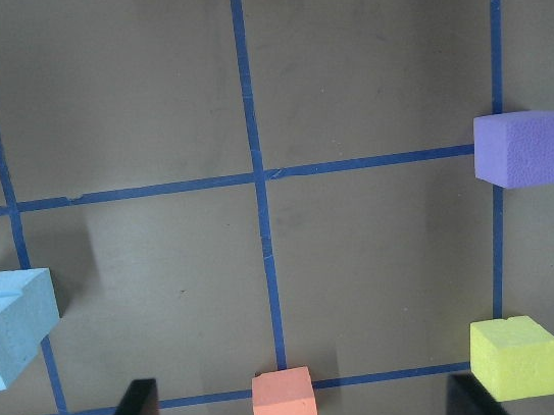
The estimated depth of point (95,183) from the camera is 0.461 m.
Taking depth into account, point (110,266) and point (299,149) are 0.225 m apart.
The photo places point (110,266) at a depth of 0.480 m.
Out of point (210,3) and point (317,350), closest to the camera is point (210,3).
